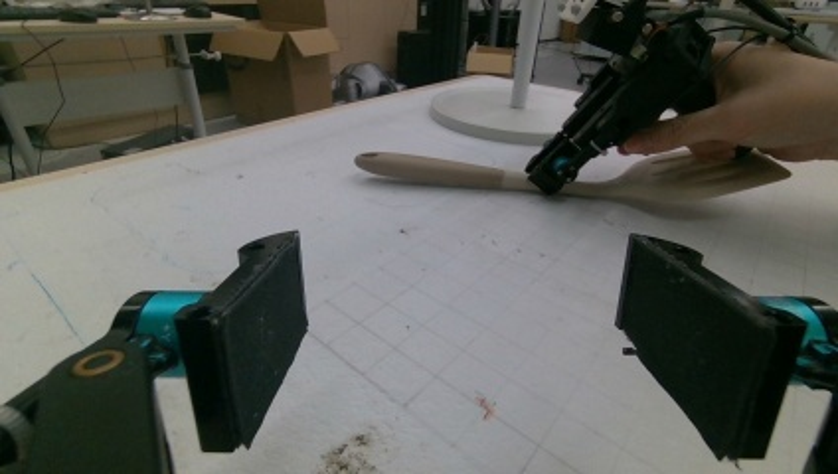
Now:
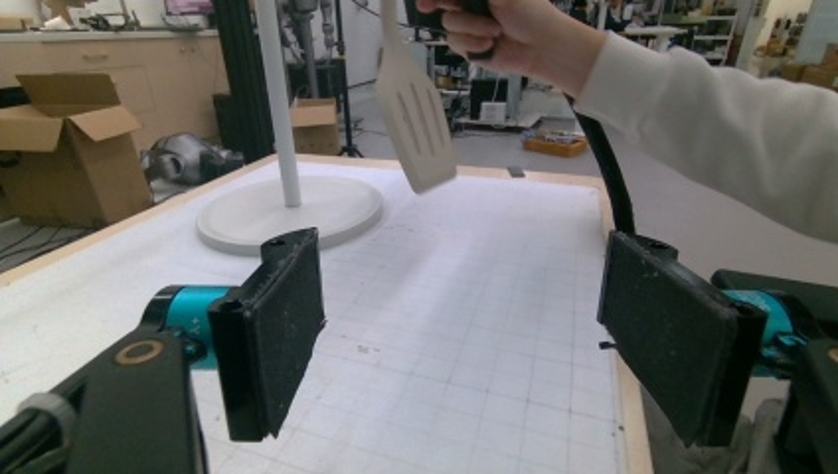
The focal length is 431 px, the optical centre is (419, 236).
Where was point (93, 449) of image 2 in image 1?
on the gripper
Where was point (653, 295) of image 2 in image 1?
on the gripper
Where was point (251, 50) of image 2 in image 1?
out of view
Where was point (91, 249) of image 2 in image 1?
[346, 112]
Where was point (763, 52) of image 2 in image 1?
out of view
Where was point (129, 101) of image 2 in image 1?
[333, 25]
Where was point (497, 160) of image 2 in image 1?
hidden
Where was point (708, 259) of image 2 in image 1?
out of view
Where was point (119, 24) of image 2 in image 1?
out of view
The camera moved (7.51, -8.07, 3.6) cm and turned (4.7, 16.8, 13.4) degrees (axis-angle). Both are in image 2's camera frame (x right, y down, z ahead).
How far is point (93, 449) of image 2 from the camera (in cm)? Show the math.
In image 1: it moves with the camera, so can't triangulate
Estimated depth ≈ 4.4 cm
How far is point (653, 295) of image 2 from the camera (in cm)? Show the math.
In image 1: it moves with the camera, so can't triangulate
Estimated depth ≈ 8.3 cm
